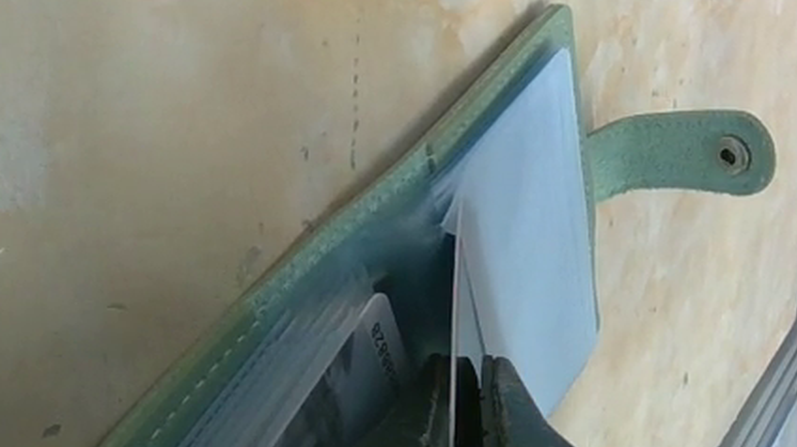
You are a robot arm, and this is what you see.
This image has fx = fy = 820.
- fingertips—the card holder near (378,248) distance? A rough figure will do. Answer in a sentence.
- The gap between the jaw tips and the card holder is about 29 millimetres.
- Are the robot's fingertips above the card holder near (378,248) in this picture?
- No.
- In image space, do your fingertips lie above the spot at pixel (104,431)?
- Yes.
